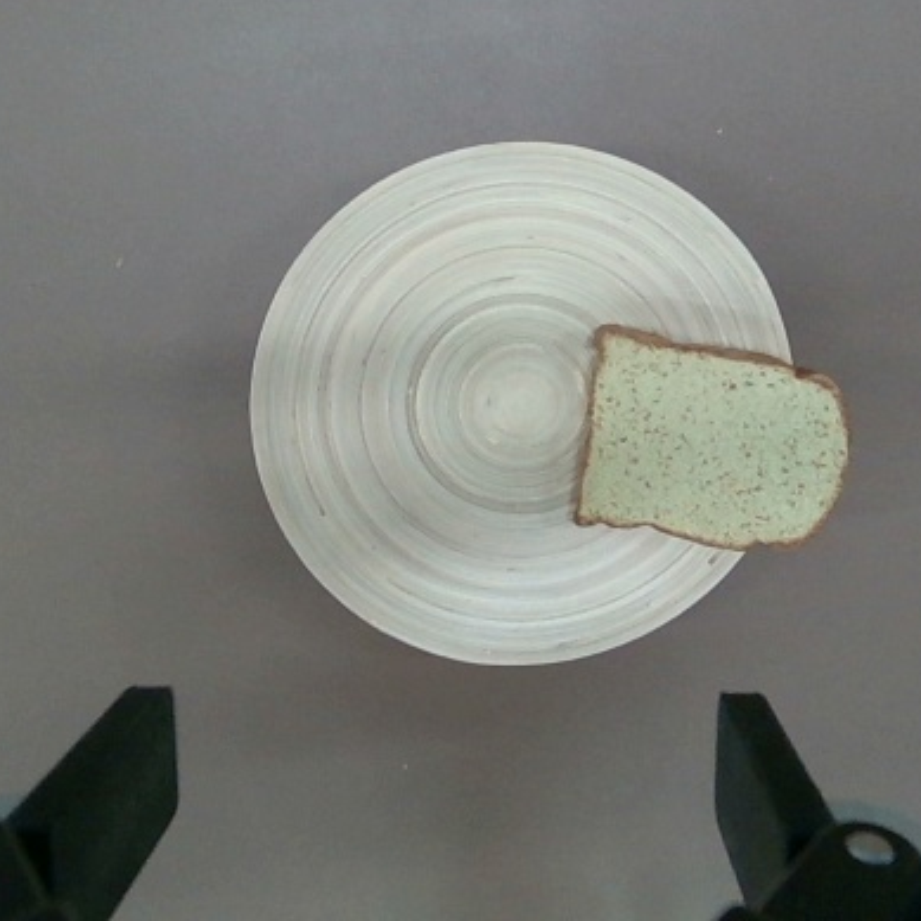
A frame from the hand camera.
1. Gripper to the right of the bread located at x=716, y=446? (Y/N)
N.
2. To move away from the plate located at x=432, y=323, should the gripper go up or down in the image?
Down.
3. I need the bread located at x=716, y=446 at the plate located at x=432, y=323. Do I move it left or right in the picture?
Left.
